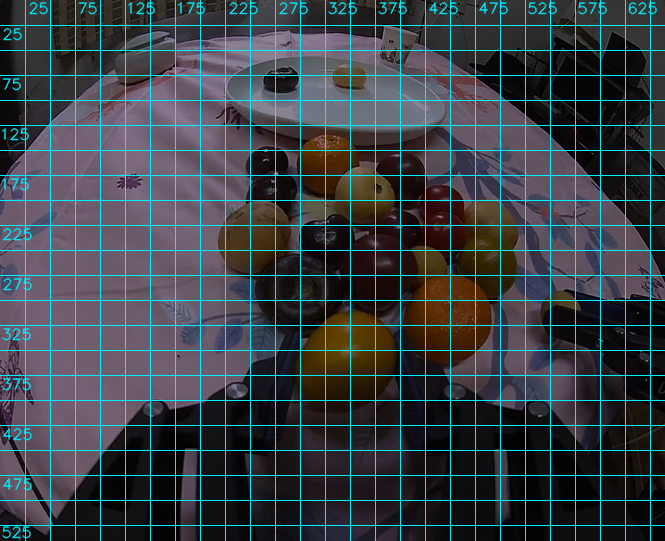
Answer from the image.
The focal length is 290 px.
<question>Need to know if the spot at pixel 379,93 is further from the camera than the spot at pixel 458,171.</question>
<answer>Yep.</answer>
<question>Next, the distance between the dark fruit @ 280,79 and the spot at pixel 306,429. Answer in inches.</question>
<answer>14.2</answer>
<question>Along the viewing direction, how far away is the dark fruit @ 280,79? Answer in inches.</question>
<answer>11.7</answer>
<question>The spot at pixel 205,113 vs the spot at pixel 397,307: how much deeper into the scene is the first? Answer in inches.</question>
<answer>4.7</answer>
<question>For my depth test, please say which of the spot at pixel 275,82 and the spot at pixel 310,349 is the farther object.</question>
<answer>spot at pixel 275,82</answer>
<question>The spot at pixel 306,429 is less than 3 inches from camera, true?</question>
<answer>Nope.</answer>
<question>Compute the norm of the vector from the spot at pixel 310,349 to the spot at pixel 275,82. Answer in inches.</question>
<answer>13.1</answer>
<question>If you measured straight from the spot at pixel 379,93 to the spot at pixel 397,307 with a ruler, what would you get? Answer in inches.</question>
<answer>12.6</answer>
